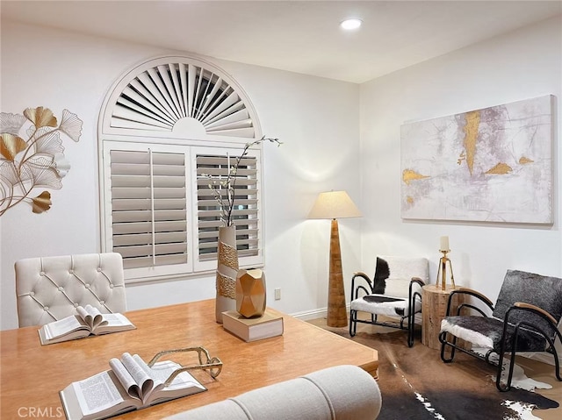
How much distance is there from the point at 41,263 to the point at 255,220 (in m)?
2.20

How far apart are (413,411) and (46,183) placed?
8.79 feet

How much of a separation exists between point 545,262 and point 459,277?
760 millimetres

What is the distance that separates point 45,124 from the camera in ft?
7.52

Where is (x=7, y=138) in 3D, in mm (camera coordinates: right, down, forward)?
(-1421, -369, 2131)

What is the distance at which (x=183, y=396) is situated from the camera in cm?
110

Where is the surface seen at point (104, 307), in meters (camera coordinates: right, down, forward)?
(-0.93, 0.51, 2.16)

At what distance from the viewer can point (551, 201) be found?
3084 mm

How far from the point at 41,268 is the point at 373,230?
136 inches

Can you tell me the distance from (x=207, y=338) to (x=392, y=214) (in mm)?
3253

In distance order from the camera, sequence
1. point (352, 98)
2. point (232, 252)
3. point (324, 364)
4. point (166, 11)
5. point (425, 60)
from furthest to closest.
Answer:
point (352, 98) > point (425, 60) > point (166, 11) > point (232, 252) > point (324, 364)

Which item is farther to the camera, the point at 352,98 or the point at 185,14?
the point at 352,98

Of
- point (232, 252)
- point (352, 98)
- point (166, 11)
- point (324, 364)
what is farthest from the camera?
point (352, 98)

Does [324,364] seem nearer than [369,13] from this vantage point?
Yes

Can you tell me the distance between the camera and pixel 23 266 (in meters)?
2.02

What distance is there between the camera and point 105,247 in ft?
10.8

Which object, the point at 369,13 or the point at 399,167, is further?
the point at 399,167

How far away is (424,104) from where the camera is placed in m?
4.07

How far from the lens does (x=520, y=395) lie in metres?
2.65

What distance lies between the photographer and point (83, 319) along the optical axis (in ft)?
5.43

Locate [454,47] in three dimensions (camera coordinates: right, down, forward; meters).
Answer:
(1.56, -1.46, 3.70)

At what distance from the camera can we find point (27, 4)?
2.71 m

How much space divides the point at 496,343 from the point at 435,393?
516 millimetres
